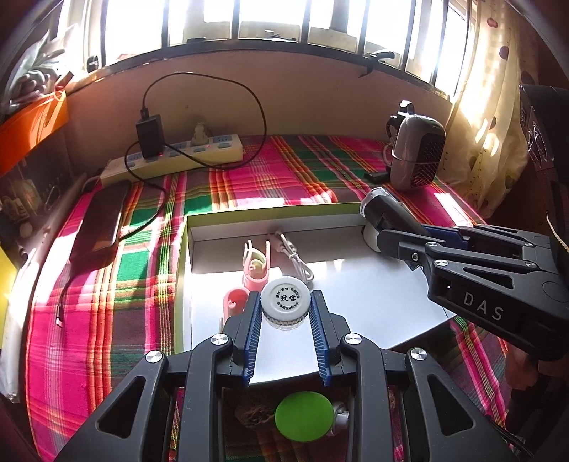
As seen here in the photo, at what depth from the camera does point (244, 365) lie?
70mm

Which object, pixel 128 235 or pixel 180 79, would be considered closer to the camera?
pixel 128 235

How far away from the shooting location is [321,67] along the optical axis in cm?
34.8

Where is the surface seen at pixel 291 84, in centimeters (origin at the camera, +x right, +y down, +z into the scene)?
(1.4, -32.4, 36.9)

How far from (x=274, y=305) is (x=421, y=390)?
0.081 meters

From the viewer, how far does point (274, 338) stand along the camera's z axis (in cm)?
15.4

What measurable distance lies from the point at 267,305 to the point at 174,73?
0.371 m

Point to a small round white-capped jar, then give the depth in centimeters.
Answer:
(286, 305), 11.1 centimeters

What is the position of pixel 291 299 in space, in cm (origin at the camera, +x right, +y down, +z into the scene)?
(0.4, 3.0, 11.3)

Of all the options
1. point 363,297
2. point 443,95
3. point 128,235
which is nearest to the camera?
point 363,297

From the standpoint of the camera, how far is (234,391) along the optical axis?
0.123 meters

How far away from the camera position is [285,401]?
100 mm

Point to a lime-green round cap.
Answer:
(303, 415)

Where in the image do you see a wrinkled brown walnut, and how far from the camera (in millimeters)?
[254,413], 95 millimeters

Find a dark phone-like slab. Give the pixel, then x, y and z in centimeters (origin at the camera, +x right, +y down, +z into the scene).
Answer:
[102,220], at (-23.2, -2.7, 20.7)

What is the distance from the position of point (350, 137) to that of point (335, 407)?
21.54 inches

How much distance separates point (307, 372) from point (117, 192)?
331 mm

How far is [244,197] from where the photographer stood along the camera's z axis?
26.6 cm

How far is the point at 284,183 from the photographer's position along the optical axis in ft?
0.989

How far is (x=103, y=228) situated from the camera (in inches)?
7.77

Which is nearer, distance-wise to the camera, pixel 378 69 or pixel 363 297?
pixel 363 297
